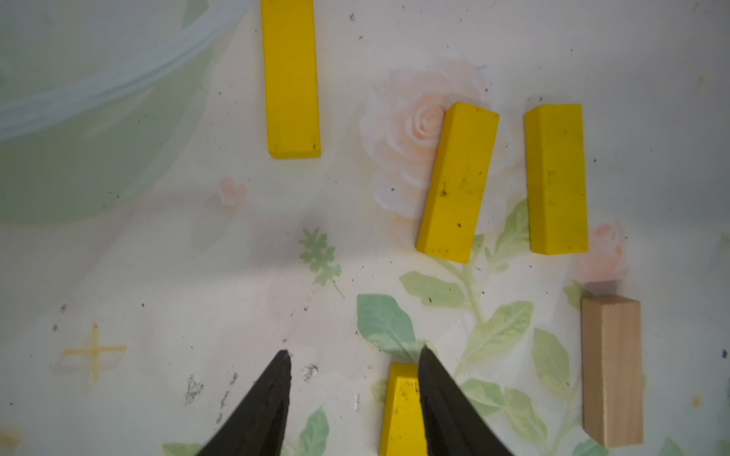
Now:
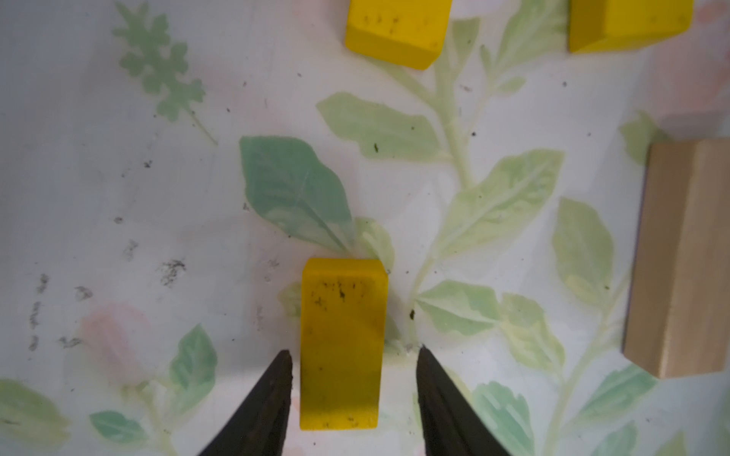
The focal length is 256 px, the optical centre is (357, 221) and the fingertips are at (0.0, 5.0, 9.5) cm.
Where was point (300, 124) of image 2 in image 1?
[390, 287]
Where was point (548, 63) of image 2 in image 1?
[521, 255]
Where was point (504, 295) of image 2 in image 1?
[506, 388]
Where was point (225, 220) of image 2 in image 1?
[344, 340]
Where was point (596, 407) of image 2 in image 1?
out of view
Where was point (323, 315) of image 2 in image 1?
[404, 401]
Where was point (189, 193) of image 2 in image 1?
[326, 325]
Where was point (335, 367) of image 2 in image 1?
[409, 436]
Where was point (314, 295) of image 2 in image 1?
[401, 389]
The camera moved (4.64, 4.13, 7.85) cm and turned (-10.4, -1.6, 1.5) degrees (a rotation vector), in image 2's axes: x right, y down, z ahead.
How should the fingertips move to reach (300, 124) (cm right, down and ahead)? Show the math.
In image 1: (390, 287)
Lens distortion: small, but non-square pixels can throw off triangulation
Estimated depth ≈ 9.0 cm
Right of the camera ≈ -2.0 cm
Down from the camera ≈ -3.2 cm
Offset = (right, down, depth) - fingertips = (-2.0, -3.2, 9.0) - (0.0, 5.0, 9.5) = (-2.0, -8.2, -0.5) cm
Between the fingers? no
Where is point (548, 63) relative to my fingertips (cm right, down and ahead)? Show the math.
In image 1: (521, 255)
Lens distortion: small, but non-square pixels can throw off triangulation
Estimated depth ≈ 9.0 cm
Right of the camera ≈ 6.8 cm
Down from the camera ≈ -5.2 cm
Offset = (right, down, depth) - fingertips = (6.8, -5.2, 9.0) - (0.0, 5.0, 9.5) = (6.8, -10.2, -0.5) cm
Between the fingers? no
